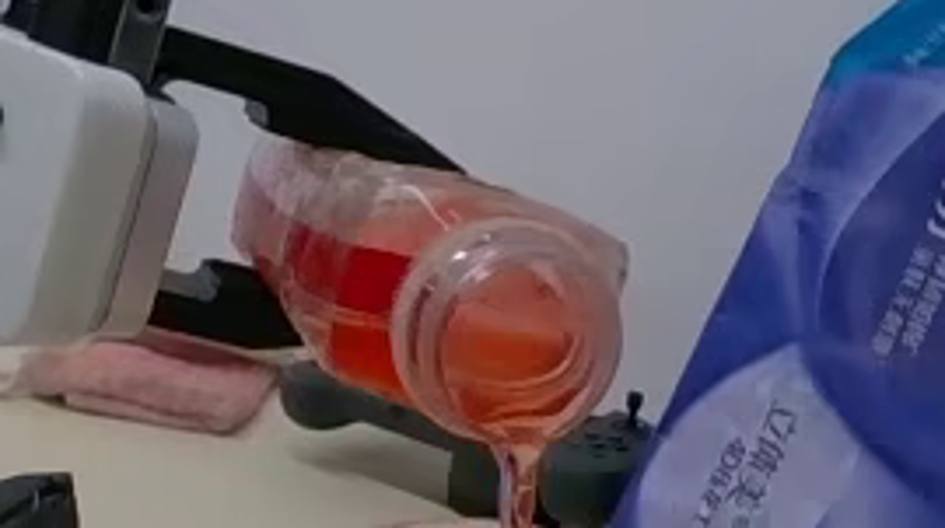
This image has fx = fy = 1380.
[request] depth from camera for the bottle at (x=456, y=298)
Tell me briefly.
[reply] It's roughly 0.254 m from the lens.
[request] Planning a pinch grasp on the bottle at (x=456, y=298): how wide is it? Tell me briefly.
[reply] 0.047 m, roughly.
